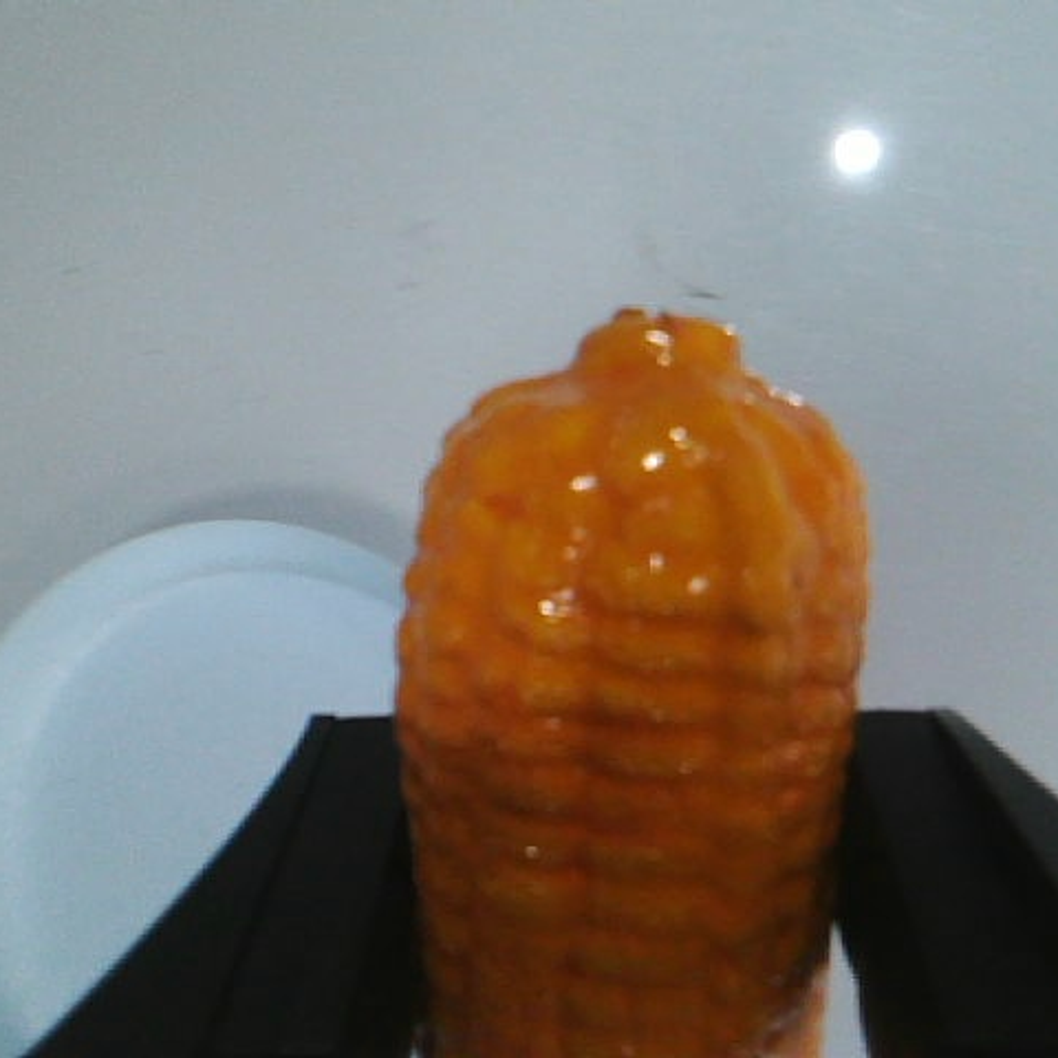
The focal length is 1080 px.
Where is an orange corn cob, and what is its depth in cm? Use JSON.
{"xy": [638, 571], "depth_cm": 8.7}
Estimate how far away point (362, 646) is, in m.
0.313
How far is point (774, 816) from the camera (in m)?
0.092
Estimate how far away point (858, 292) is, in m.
0.306
